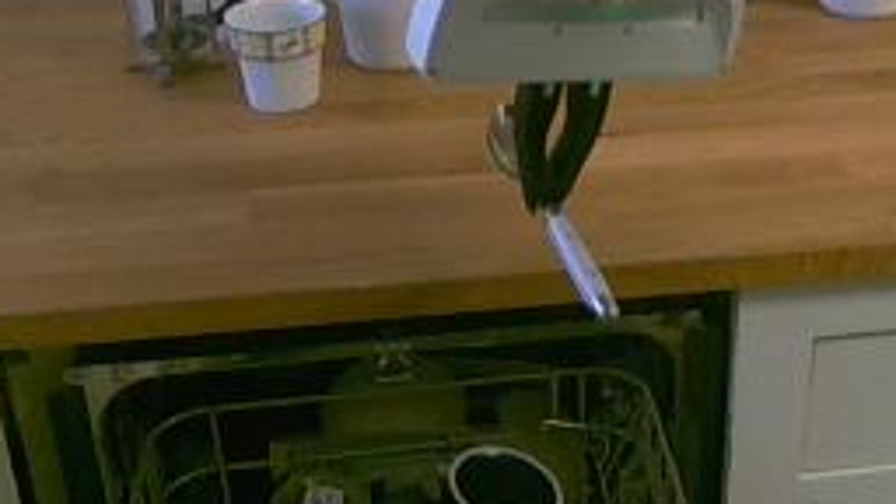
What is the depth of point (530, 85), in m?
0.822
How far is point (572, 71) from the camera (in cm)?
81.7
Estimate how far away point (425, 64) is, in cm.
77.9
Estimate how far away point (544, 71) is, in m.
0.809
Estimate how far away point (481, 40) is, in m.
0.783
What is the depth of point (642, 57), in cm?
83.0
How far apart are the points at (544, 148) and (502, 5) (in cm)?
10.9
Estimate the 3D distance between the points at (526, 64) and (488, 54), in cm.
2.6
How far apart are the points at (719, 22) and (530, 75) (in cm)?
12.0
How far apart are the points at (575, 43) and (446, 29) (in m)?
0.081
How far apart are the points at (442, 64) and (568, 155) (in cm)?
11.6
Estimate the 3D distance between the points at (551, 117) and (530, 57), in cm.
5.1
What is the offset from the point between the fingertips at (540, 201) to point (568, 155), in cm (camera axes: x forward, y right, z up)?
-2.4, 1.8, 2.9
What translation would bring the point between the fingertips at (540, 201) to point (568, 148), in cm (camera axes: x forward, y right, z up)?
-2.7, 1.8, 3.3
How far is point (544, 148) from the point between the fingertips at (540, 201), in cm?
4.8
